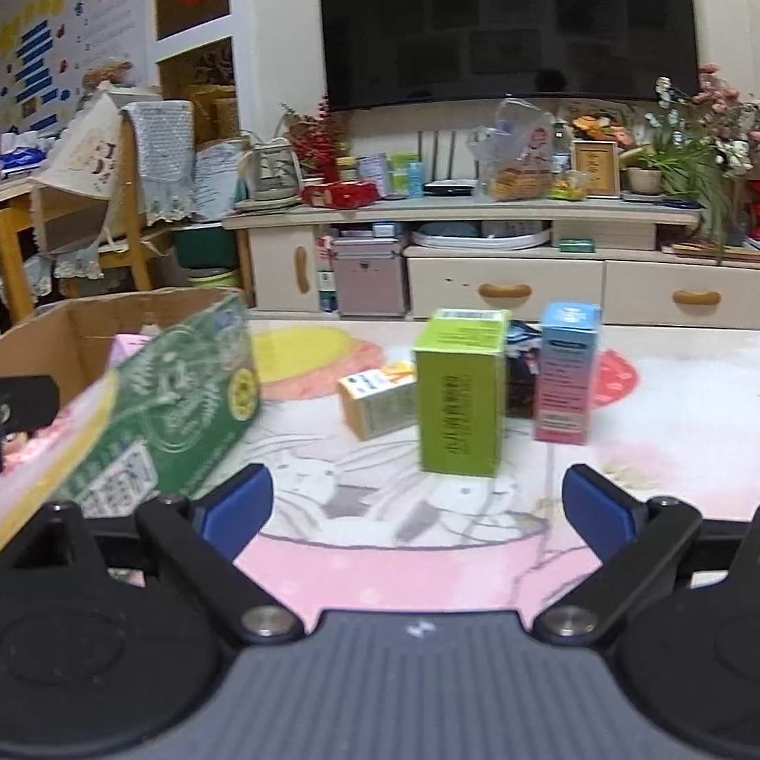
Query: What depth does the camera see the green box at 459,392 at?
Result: 28.1 cm, roughly.
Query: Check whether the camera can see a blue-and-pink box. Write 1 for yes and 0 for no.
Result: 1
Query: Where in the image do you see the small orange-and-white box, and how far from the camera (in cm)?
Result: 377,399, 34.0 cm
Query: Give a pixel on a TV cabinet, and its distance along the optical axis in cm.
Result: 504,281, 131.5 cm
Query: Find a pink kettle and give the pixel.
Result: This image doesn't seem to have a pink kettle in it.
